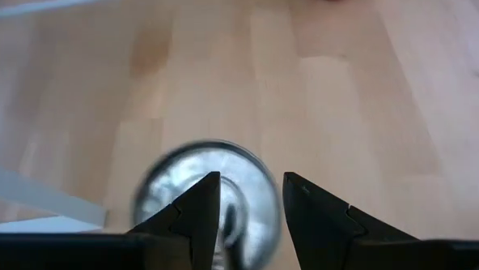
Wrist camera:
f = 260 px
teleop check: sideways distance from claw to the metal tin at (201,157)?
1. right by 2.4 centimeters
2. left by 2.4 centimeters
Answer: 2
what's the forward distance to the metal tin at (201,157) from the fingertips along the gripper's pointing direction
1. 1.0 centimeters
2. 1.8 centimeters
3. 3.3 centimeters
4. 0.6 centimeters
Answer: 3
